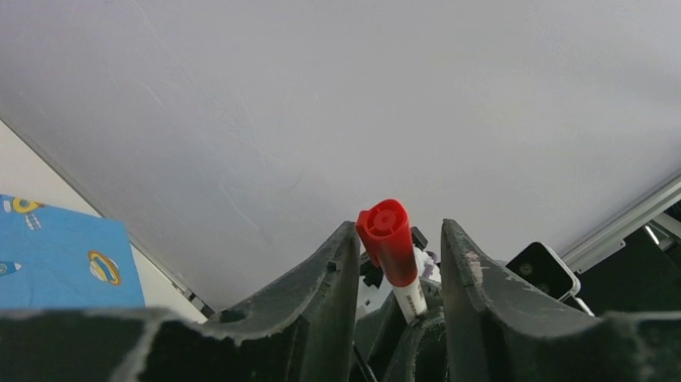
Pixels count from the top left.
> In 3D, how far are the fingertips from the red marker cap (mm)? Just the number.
35
